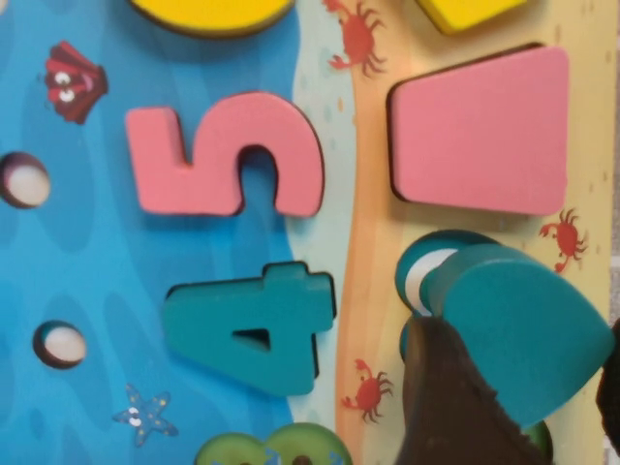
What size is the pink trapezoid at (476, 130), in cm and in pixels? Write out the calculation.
Actual size ≈ 3.4 cm
Edges: (389, 130), (567, 130)
Apparent size = 567 - 389 = 178 px
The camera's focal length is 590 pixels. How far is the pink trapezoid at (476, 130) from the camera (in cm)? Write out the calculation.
Distance from the camera = focal length × actual size / apparent size = 590 × 3.4 / 178 = 11.3 cm
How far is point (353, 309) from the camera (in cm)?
13.3
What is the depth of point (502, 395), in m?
0.115
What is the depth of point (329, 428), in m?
0.141
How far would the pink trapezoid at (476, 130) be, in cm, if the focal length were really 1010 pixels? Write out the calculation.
Distance from the camera = focal length × actual size / apparent size = 1010 × 3.4 / 178 = 19.3 cm
